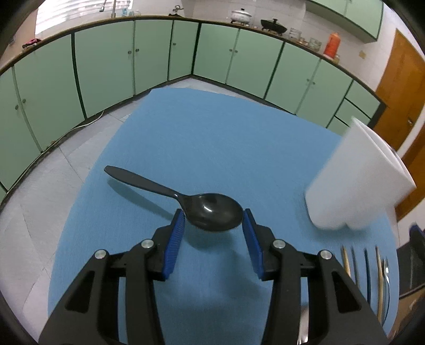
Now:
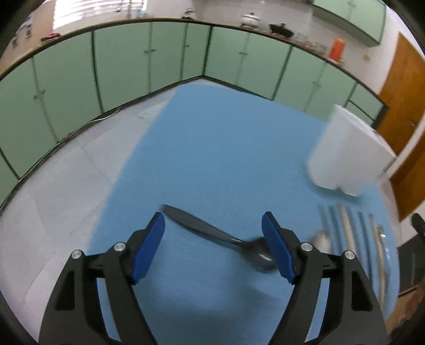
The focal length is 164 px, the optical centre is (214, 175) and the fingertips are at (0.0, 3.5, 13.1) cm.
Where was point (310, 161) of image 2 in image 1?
[311, 192]
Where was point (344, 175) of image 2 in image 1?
[350, 208]
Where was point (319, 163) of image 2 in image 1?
[321, 198]
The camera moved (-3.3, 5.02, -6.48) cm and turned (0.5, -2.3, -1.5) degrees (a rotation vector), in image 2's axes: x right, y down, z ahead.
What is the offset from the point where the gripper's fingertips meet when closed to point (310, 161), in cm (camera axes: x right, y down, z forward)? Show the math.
In image 1: (311, 192)
Lens distortion: too large to triangulate
Depth ~ 24.3 cm
Right of the camera ~ 16.4 cm
Down from the camera ~ -2.3 cm
From the fingertips = (right, down, depth) - fingertips = (16.4, -2.3, 24.3) - (0.0, 3.5, 13.1) = (16.4, -5.8, 11.2) cm
If I closed now, would that point be between the fingertips? no
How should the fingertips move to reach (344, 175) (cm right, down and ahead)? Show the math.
In image 1: (350, 208)
Lens distortion: too large to triangulate
Depth ~ 19.7 cm
Right of the camera ~ 20.4 cm
Down from the camera ~ 0.1 cm
From the fingertips = (right, down, depth) - fingertips = (20.4, 0.1, 19.7) - (0.0, 3.5, 13.1) = (20.4, -3.4, 6.6) cm
If I closed now, would that point be between the fingertips? no
